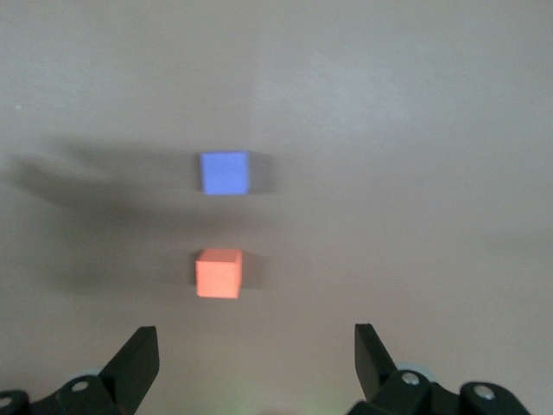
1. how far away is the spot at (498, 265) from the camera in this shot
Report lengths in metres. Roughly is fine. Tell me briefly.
Measured from the camera, the spot at (498, 265) is 0.58m away.
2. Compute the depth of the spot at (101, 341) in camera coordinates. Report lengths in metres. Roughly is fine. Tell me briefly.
The distance between the lens and the spot at (101, 341) is 0.63m.
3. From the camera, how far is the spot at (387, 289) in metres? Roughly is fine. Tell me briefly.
The range from the camera to the spot at (387, 289) is 0.59m.
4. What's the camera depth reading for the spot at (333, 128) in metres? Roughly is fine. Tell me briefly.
The spot at (333, 128) is at a depth of 0.53m.
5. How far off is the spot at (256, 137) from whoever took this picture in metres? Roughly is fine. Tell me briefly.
From the viewpoint of this photo, the spot at (256, 137) is 0.53m away.
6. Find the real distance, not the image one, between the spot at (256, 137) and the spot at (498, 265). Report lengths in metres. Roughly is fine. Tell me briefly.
The 3D distance between the spot at (256, 137) and the spot at (498, 265) comes to 0.47m.
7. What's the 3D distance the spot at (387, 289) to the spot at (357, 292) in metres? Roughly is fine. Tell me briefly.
The 3D distance between the spot at (387, 289) and the spot at (357, 292) comes to 0.05m.
